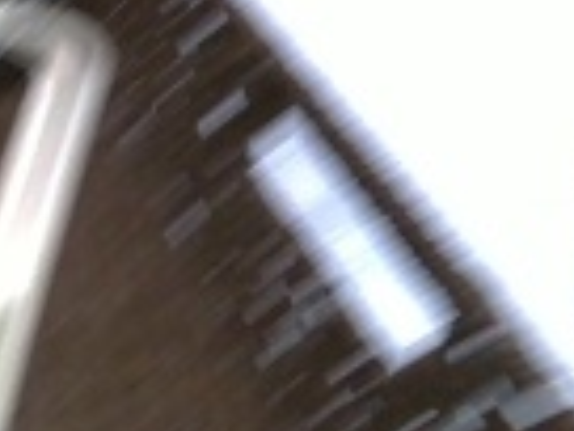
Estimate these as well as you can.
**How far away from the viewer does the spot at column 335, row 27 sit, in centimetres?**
Around 44.3 centimetres

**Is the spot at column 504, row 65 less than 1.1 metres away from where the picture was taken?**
Yep

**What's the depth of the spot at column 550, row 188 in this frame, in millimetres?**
Around 397 millimetres

